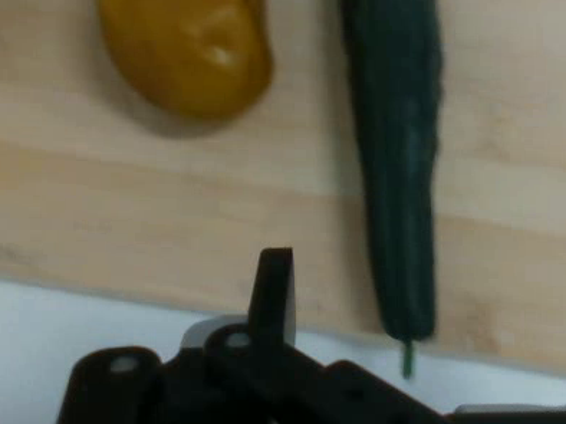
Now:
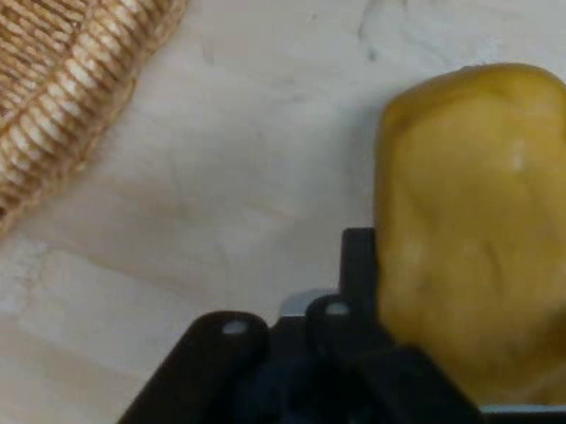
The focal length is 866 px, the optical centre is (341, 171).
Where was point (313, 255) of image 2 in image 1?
[70, 35]
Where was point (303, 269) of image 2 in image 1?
[64, 45]
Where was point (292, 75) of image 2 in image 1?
out of view
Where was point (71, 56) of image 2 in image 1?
out of view
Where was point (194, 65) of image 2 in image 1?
out of view
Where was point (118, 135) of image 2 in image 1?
out of view
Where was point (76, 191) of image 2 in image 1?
out of view
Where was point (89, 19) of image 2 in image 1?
out of view
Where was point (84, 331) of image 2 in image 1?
out of view
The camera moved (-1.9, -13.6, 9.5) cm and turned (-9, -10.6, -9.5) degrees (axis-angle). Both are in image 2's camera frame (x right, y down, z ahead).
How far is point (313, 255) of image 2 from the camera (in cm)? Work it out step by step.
Match in image 1: (70, 35)
Lens distortion: small
With the camera's turn undone = (70, 35) rotated by (9, 10.6, 9.5) degrees = (267, -131)
Parallax in y = -131 - 255 = -386 px
Pixels from centre = -131 - 171 = -302 px
Depth = (focal length * move down - pixels from centre * move ahead) / parallax = (866 * (-13.6) - (-302) * 9.5) / (-386) = (-11777.6 - (-2869)) / (-386) = -8908.6 / (-386) = 23.1 cm
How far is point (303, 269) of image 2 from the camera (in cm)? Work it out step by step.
Match in image 1: (64, 45)
Lens distortion: small
With the camera's turn undone = (64, 45) rotated by (9, 10.6, 9.5) degrees = (260, -122)
Parallax in y = -122 - 269 = -391 px
Pixels from centre = -122 - 171 = -293 px
Depth = (focal length * move down - pixels from centre * move ahead) / parallax = (866 * (-13.6) - (-293) * 9.5) / (-391) = (-11777.6 - (-2783.5)) / (-391) = -8994.1 / (-391) = 23.0 cm
